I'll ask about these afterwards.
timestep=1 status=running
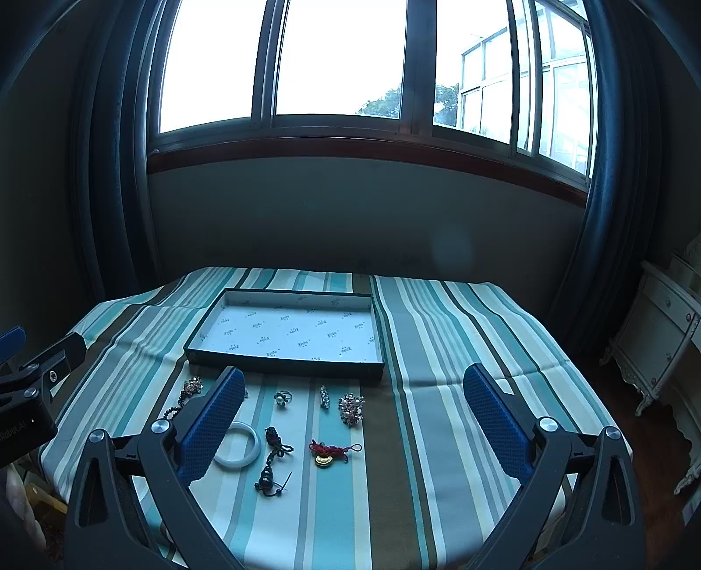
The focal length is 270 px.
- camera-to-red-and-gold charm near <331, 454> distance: 28.4 centimetres
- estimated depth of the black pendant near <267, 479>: 23.7 centimetres
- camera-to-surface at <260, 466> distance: 26.0 centimetres
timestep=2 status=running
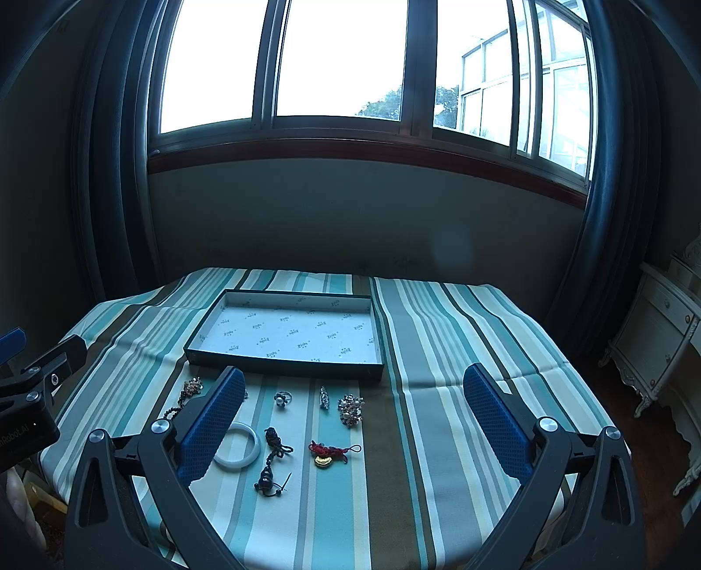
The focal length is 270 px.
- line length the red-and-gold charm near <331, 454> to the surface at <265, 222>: 83.7 centimetres
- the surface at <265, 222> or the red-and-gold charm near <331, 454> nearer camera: The red-and-gold charm near <331, 454>
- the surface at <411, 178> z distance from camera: 86.8 centimetres
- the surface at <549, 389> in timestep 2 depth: 38.1 centimetres
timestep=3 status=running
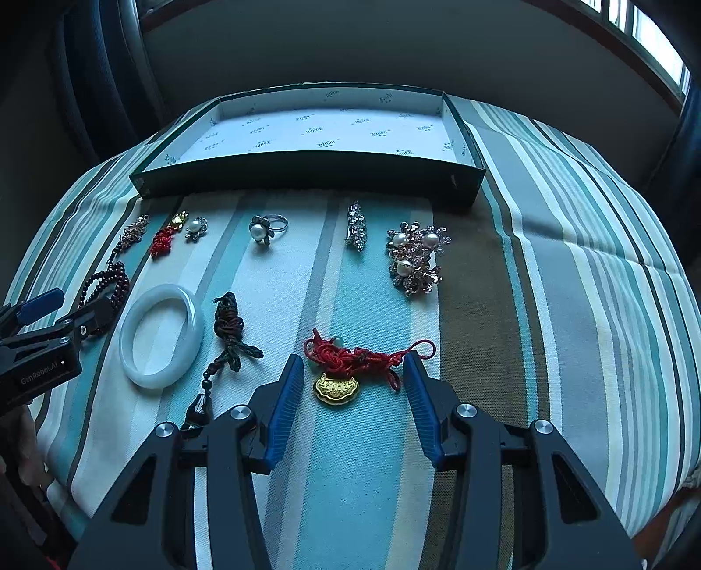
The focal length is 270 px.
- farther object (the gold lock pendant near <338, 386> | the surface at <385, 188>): The surface at <385, 188>
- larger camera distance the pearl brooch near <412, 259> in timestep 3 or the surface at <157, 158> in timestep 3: The surface at <157, 158> in timestep 3
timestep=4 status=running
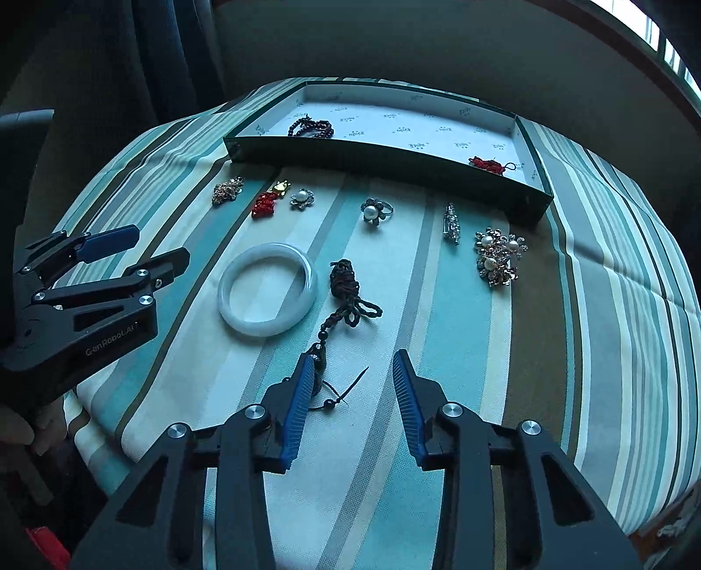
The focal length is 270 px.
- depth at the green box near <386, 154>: 20.3 centimetres
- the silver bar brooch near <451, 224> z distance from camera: 18.9 centimetres
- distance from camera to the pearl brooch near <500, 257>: 16.8 centimetres
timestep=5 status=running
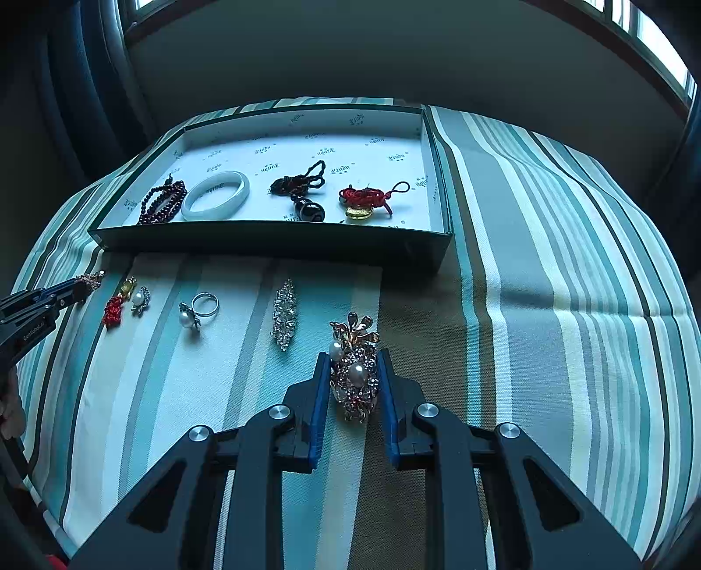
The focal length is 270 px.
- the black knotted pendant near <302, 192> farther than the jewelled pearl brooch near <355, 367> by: 9.3 centimetres
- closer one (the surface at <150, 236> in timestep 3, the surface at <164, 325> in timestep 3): The surface at <164, 325> in timestep 3
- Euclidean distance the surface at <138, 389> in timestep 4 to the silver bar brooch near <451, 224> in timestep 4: 26.2 centimetres
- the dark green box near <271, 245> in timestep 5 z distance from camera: 16.3 centimetres
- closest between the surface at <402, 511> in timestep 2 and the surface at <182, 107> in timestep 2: The surface at <402, 511> in timestep 2
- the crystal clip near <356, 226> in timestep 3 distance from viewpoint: 16.6 centimetres
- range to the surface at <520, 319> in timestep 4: 15.8 centimetres
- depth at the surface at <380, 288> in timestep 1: 71.5 centimetres
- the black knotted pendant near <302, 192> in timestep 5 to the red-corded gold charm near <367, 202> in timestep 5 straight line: 5.7 centimetres
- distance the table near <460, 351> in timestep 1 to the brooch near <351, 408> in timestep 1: 24.8 centimetres
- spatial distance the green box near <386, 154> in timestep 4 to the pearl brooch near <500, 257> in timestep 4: 12.4 centimetres
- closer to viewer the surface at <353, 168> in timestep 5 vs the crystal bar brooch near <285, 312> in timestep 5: The crystal bar brooch near <285, 312> in timestep 5
